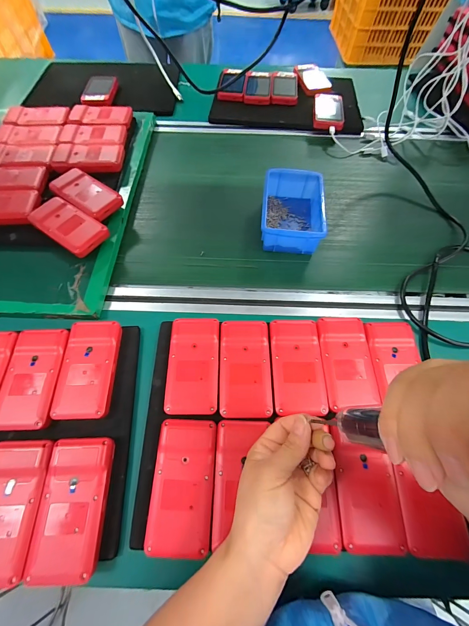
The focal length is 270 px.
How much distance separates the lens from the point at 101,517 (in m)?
0.270

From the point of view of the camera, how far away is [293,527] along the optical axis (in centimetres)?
21.3

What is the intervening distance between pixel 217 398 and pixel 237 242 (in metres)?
0.265

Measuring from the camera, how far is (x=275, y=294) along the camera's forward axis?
405 millimetres

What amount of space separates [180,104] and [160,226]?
1.361 feet

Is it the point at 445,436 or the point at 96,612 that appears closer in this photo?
the point at 445,436

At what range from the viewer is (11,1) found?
42.32 inches

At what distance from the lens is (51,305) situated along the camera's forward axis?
0.374 metres

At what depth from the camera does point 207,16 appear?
1.044 metres

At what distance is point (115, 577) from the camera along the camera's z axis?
26.1cm

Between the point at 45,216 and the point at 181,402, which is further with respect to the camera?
the point at 45,216

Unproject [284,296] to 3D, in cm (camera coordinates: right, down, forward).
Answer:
(7.5, -2.5, 40.1)

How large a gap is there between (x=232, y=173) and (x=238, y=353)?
1.416 feet

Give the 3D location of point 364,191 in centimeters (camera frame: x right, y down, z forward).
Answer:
(25.9, -24.2, 53.3)

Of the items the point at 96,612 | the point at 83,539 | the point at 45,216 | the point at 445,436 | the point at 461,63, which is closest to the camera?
the point at 445,436

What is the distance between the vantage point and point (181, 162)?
22.87 inches

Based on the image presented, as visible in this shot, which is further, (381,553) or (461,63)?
(461,63)

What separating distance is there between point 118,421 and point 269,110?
740 millimetres

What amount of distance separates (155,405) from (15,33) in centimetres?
168.6

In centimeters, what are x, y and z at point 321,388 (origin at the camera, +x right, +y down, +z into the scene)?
(10.5, 9.0, 32.1)

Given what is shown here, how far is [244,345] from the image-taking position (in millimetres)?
343

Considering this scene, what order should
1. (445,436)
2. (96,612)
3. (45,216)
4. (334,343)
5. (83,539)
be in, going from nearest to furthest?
1. (445,436)
2. (83,539)
3. (334,343)
4. (45,216)
5. (96,612)

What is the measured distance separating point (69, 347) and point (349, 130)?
0.731 meters
